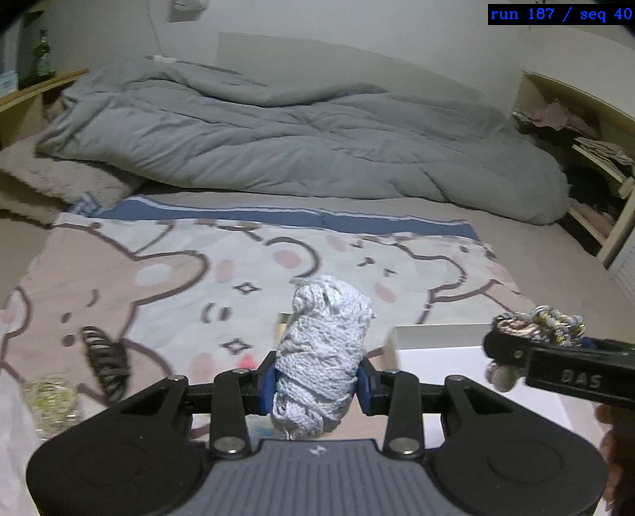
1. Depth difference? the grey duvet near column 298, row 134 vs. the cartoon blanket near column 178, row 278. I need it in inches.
12.0 inches
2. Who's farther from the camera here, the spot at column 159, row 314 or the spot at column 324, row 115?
the spot at column 324, row 115
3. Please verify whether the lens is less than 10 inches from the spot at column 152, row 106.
no
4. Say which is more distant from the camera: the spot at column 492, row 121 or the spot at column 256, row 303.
the spot at column 492, row 121
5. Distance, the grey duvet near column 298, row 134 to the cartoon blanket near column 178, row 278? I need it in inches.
20.8 inches
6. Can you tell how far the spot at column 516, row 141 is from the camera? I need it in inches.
36.8 inches
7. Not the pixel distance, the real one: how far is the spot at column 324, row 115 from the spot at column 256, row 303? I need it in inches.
27.8 inches
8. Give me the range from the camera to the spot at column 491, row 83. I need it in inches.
38.6 inches
